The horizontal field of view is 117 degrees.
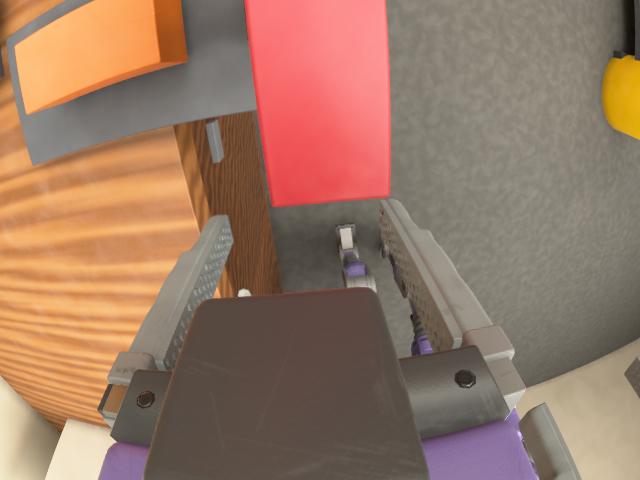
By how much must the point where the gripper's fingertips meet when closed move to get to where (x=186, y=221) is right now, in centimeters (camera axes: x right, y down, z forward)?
(-14.0, -1.0, 15.9)

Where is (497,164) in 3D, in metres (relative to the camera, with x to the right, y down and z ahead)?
(0.793, -0.337, 1.223)

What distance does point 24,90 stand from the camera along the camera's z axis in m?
0.153

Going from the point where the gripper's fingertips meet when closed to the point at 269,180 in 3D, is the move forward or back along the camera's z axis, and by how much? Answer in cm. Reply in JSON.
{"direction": "back", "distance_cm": 5.4}

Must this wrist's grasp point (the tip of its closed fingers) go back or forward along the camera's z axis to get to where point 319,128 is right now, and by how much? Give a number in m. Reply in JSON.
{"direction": "back", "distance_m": 0.063}

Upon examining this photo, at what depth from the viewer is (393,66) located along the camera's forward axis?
39.76 inches

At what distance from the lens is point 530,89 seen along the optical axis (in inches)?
40.90

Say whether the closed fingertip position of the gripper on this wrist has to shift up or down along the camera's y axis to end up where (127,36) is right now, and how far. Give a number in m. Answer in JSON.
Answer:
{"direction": "up", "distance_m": 0.125}

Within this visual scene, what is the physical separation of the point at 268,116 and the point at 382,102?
0.131 ft

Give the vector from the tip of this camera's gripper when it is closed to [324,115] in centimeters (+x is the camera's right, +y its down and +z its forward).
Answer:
(1.0, -3.2, -6.6)

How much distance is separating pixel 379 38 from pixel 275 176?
0.203 ft

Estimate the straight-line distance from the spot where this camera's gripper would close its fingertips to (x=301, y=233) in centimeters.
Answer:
119.2

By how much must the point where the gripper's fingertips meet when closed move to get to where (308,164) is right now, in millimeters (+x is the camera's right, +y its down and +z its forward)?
(4, -17, -57)

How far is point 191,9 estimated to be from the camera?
0.645 ft

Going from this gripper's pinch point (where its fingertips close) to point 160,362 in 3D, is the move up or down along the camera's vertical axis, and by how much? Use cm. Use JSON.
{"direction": "down", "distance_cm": 4.5}

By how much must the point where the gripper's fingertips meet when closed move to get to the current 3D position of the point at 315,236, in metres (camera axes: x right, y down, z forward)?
(-0.011, -0.005, 1.201)

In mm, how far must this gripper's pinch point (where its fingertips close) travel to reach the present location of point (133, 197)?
247

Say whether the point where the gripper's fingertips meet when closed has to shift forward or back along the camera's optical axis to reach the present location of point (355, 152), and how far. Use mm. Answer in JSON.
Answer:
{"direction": "back", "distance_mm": 58}

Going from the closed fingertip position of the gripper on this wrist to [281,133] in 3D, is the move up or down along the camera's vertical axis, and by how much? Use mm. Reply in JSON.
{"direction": "up", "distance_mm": 27}

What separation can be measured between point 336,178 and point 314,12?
2.38 inches
